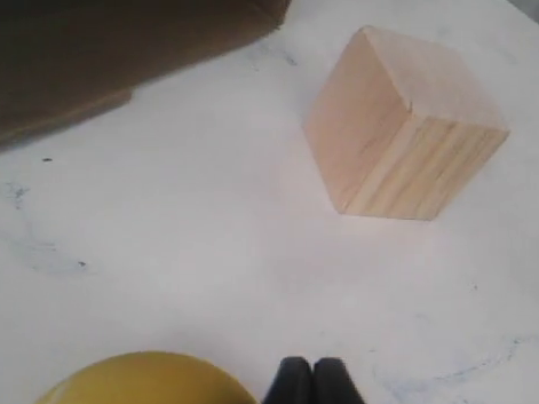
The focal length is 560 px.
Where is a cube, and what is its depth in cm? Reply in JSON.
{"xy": [403, 125], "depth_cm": 21.8}
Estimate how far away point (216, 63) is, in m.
0.296
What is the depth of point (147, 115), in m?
0.244
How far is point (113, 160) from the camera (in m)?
0.218
